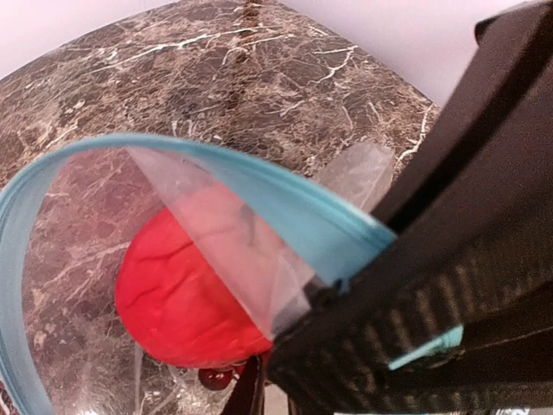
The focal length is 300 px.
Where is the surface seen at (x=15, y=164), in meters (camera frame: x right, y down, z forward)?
(-0.269, -0.047, 0.233)

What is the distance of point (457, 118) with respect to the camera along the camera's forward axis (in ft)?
0.118

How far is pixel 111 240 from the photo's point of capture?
224 mm

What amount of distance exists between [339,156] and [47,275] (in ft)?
1.022

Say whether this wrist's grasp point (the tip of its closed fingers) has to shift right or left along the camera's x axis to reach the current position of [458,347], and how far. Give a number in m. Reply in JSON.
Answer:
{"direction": "right", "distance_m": 0.028}

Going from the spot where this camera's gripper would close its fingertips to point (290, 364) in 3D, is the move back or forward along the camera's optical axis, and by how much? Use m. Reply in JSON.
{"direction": "back", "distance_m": 0.054}

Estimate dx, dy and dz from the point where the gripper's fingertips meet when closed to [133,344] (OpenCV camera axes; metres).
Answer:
(-0.104, 0.048, 0.098)

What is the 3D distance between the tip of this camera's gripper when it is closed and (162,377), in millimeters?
140

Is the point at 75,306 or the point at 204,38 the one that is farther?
the point at 204,38

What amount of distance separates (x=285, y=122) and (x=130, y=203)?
191 mm

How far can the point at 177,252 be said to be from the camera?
0.088 metres

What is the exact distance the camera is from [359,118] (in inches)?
14.33

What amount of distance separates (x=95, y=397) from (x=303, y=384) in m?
0.215

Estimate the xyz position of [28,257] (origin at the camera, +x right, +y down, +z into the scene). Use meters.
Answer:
(-0.211, 0.042, 0.197)

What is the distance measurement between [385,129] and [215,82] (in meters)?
0.229

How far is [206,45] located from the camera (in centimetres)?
38.1

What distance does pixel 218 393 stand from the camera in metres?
0.187

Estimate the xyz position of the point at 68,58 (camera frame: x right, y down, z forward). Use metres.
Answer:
(-0.289, -0.217, 0.322)

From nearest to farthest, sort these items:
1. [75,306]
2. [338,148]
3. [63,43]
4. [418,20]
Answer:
[75,306]
[338,148]
[63,43]
[418,20]

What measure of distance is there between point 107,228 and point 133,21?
375 mm

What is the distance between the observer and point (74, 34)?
362 millimetres

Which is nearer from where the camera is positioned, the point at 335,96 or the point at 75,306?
the point at 75,306

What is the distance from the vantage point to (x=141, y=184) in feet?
0.835

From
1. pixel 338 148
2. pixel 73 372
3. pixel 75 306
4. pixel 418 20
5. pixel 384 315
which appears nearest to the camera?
pixel 384 315

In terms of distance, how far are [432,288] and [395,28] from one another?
579mm

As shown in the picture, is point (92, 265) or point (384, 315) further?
point (92, 265)

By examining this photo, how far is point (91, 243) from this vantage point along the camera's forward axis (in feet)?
0.718
